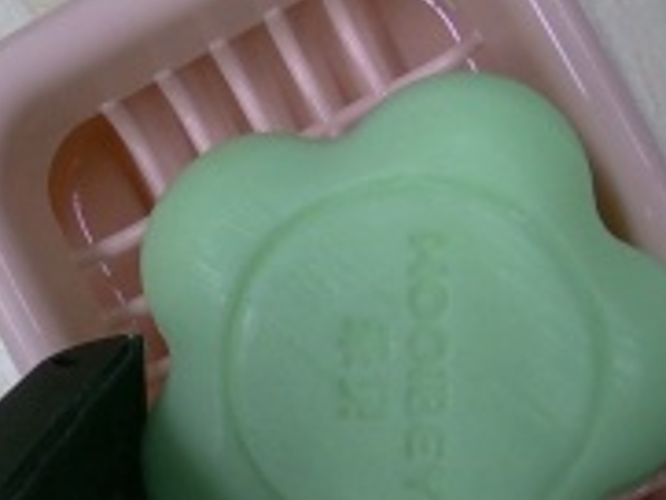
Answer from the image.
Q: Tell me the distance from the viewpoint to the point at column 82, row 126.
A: Its depth is about 11.8 centimeters.
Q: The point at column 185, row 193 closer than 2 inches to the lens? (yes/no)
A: No
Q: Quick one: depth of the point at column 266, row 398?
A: 8.1 centimeters or so.
